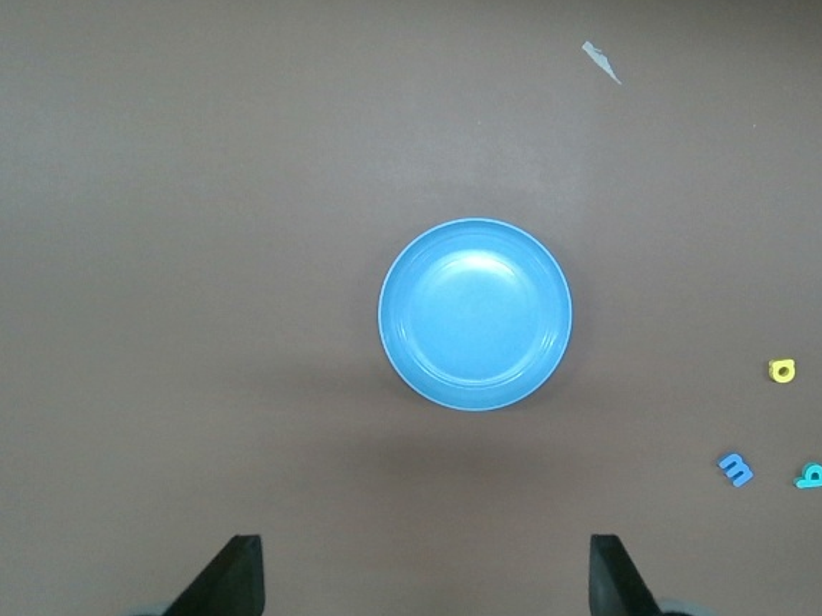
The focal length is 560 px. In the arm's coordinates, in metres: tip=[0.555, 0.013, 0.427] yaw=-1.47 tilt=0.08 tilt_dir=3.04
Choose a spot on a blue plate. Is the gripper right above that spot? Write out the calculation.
Blue plate: at (476, 305)
Spot straight below the gripper: (459, 329)
Error right in the picture ≈ 0.017 m
Error up in the picture ≈ 0.024 m
Picture right, in the arm's axes = (cos(yaw), sin(yaw)) = (cos(-1.47), sin(-1.47)) = (0.101, -0.995)
Picture up, in the arm's axes = (-sin(yaw), cos(yaw)) = (0.995, 0.101)
Move = error right × picture right + error up × picture up = 0.017 × (0.101, -0.995) + 0.024 × (0.995, 0.101) = (0.026, -0.014) m
New position = tip + move = (0.555, 0.013) + (0.026, -0.014) = (0.581, -0.001) m
Distance to move = √(0.026² + (-0.014)²) = 0.030 m
Lined up (within 0.02 m)? 0.030 ≥ 0.02, so no
